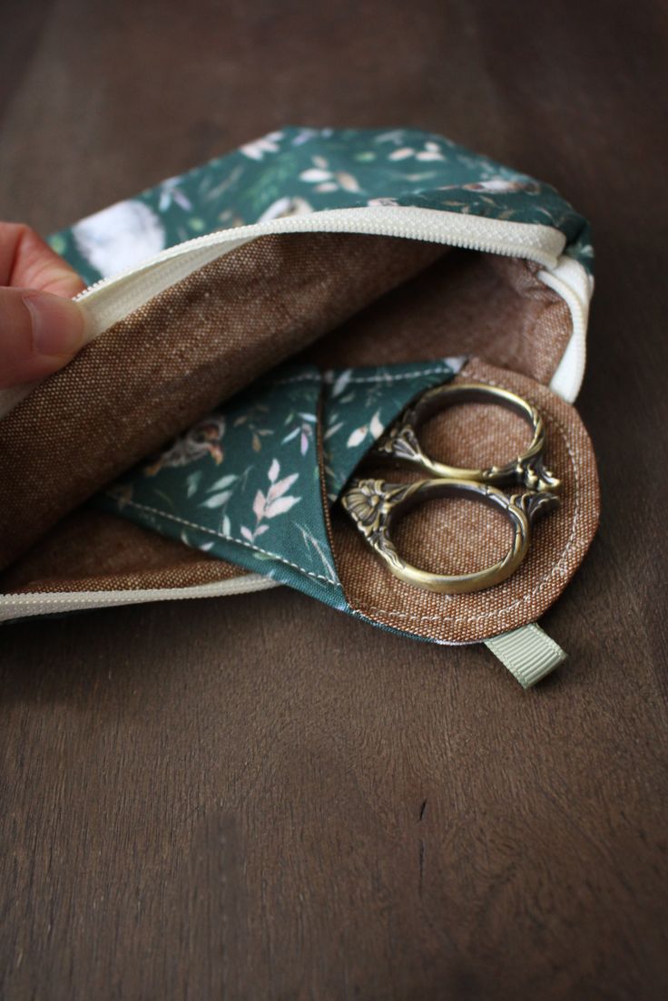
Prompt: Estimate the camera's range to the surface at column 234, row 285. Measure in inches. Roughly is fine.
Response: 13

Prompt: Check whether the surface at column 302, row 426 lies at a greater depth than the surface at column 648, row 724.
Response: Yes.

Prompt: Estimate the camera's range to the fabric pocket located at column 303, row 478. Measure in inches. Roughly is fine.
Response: 13

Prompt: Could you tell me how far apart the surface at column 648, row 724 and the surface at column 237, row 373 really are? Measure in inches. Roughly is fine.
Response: 5

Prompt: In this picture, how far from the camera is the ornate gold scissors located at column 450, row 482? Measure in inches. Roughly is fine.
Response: 12

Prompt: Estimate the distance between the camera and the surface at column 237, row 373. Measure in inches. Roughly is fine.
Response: 13

